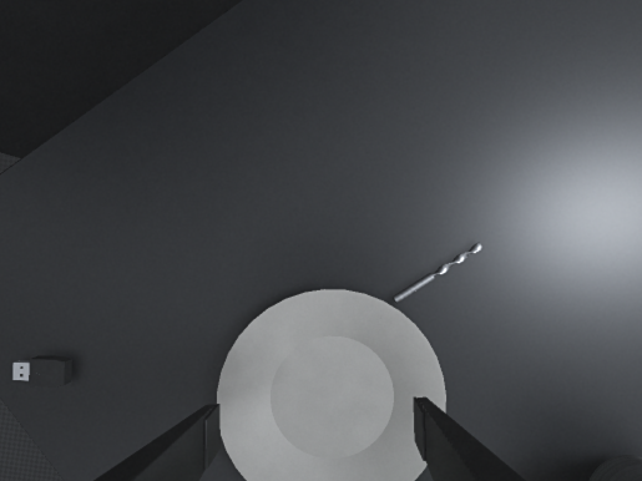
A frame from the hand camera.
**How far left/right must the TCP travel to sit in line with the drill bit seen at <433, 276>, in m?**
Estimate: 0.073 metres right.

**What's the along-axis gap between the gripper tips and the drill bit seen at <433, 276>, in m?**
The drill bit seen at <433, 276> is 0.108 metres ahead.

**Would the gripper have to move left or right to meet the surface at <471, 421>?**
For the surface at <471, 421>, it's right.

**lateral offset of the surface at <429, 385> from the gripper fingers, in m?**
Roughly 0.069 metres right.

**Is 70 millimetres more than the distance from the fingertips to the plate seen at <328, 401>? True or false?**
False

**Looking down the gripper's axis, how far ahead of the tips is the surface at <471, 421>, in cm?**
Around 11.8 centimetres to go.

